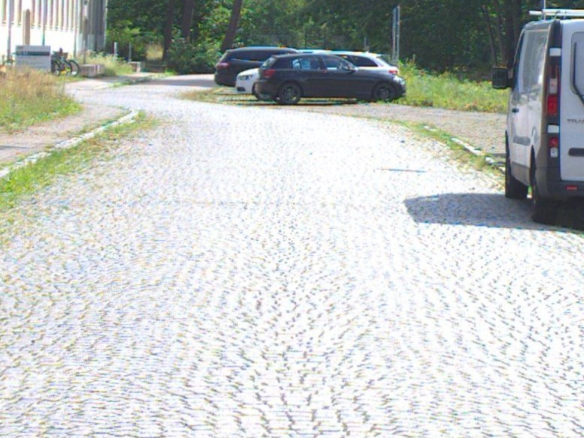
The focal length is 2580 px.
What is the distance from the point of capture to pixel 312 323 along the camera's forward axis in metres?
14.1

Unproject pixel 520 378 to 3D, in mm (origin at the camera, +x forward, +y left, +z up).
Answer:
(12239, -1081, -754)

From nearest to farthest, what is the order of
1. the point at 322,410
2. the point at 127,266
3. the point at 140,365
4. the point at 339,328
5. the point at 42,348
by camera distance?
the point at 322,410
the point at 140,365
the point at 42,348
the point at 339,328
the point at 127,266

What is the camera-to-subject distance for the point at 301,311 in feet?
48.5

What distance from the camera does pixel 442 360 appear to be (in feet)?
42.0

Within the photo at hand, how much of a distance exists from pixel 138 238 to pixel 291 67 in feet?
174

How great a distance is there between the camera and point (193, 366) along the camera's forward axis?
12.2 meters

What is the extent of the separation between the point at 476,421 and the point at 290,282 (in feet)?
19.3

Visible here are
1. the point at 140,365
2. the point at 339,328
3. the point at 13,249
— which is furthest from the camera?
the point at 13,249

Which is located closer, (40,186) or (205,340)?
(205,340)

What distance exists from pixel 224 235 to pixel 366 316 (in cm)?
589

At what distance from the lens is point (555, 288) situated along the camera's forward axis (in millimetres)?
16738

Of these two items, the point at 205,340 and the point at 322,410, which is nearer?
the point at 322,410

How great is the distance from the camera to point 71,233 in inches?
791

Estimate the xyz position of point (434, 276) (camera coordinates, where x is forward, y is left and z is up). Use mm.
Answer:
(17141, -946, -380)

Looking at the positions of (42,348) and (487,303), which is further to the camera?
(487,303)

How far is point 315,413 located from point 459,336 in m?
3.15

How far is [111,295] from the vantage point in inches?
608

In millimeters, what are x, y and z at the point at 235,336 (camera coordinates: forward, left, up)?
(13443, 294, -609)

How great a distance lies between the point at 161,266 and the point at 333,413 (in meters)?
6.78

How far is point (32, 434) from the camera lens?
33.2ft

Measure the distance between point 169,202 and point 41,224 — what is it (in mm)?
3117

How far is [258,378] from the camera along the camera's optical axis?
1191cm
